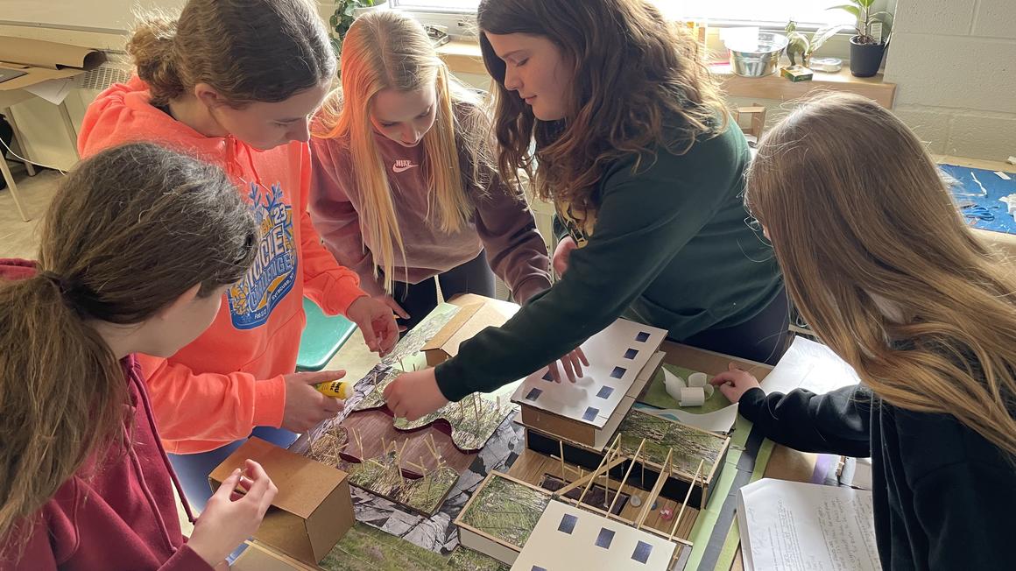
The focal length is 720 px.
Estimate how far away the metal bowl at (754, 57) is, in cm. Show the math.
Edge pixels: (727, 46), (786, 46)
Physical size ≈ 19.0 cm
Size in the image = 786 - 727 = 59 px
Depth = focal length · physical size / size in the image = 720 · 19.0 / 59 = 231.9 cm
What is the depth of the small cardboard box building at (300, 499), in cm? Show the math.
Edge pixels: (215, 468), (349, 530)
Physical size ≈ 22.0 cm
Size in the image = √((349 - 215)² + (530 - 468)²) = 148 px
Depth = focal length · physical size / size in the image = 720 · 22.0 / 148 = 107.0 cm
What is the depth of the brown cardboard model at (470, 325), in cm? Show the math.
Edge pixels: (427, 365), (518, 306)
Physical size ≈ 23.0 cm
Size in the image = √((518 - 427)² + (365 - 306)²) = 108 px
Depth = focal length · physical size / size in the image = 720 · 23.0 / 108 = 153.3 cm
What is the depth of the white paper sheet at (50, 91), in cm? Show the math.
Edge pixels: (25, 90), (74, 84)
Physical size ≈ 24.5 cm
Size in the image = √((74 - 25)² + (90 - 84)²) = 49 px
Depth = focal length · physical size / size in the image = 720 · 24.5 / 49 = 360.0 cm
